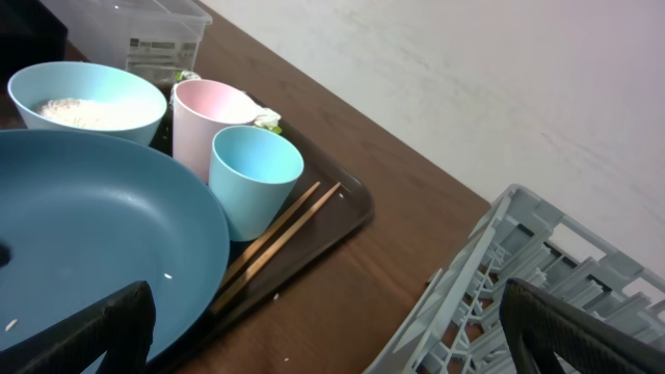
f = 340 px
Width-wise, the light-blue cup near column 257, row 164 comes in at 6.6 cm.
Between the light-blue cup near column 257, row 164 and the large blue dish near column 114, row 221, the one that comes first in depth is the large blue dish.
